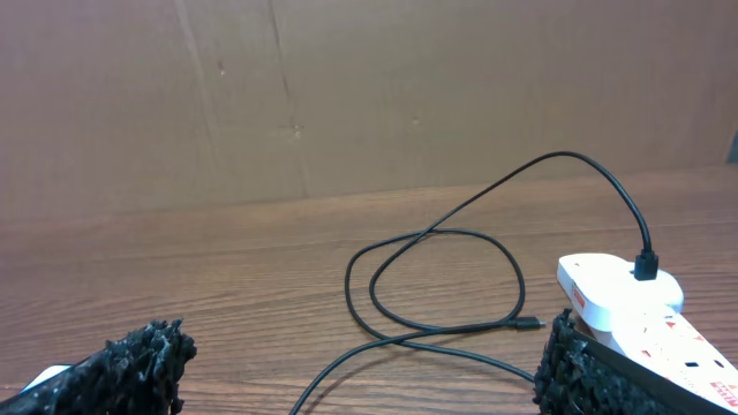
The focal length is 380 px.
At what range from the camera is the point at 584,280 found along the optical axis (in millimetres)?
301

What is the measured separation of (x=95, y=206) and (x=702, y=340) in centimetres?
87.7

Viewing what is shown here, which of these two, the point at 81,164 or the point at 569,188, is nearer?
the point at 569,188

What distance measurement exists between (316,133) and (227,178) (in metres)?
0.18

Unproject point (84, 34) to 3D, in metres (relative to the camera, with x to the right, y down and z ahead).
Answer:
(-0.436, -0.267, 0.575)

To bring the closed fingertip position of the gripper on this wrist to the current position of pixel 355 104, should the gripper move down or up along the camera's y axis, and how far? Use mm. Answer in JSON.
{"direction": "up", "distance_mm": 194}

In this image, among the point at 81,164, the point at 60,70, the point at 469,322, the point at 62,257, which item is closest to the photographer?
the point at 469,322

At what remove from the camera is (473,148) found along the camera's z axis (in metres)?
0.60

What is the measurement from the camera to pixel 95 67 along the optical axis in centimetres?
59.5

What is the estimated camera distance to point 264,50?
1.853 feet

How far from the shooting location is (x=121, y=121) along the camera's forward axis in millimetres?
629

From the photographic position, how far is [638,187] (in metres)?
0.54

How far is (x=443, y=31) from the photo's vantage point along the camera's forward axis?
53.3 cm

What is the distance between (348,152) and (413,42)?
0.640 ft

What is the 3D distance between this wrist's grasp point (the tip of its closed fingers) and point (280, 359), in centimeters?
27.0

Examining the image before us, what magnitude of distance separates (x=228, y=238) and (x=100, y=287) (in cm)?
16.9

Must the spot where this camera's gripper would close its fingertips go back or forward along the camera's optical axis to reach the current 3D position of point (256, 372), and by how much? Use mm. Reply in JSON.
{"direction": "forward", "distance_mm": 228}

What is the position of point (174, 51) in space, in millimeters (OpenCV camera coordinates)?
(-296, -239, 576)

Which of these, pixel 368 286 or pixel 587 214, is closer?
pixel 368 286

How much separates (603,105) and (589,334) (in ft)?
1.30

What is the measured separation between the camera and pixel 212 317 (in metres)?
0.40

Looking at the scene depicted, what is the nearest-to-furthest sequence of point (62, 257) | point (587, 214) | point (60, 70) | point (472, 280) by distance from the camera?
point (472, 280) < point (587, 214) < point (62, 257) < point (60, 70)

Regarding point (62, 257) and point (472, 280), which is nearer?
point (472, 280)

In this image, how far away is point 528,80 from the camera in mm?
549

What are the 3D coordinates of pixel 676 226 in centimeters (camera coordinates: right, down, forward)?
(37.0, 2.5, 44.0)

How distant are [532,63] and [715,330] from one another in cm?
39.0

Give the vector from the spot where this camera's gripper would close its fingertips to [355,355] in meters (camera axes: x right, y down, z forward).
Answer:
(-0.008, 0.096, 0.231)
